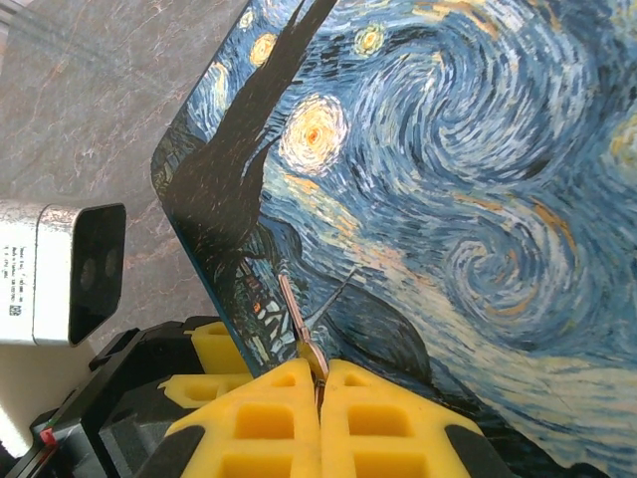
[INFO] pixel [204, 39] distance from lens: 274 millimetres
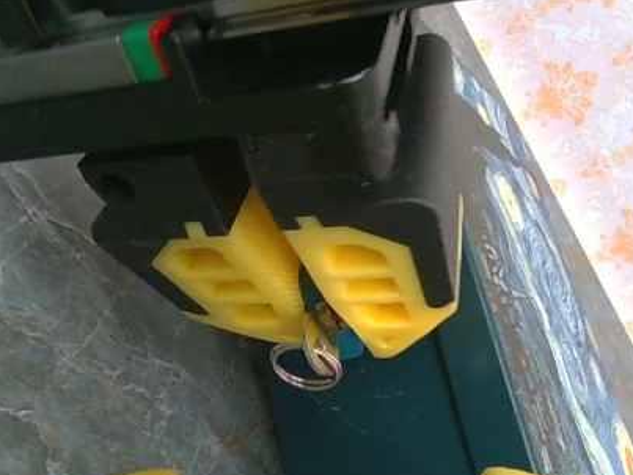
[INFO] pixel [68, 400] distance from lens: 168 millimetres
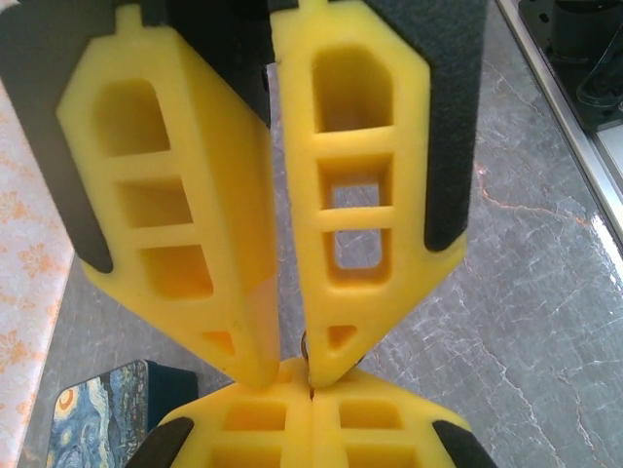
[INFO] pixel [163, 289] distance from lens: 65 millimetres
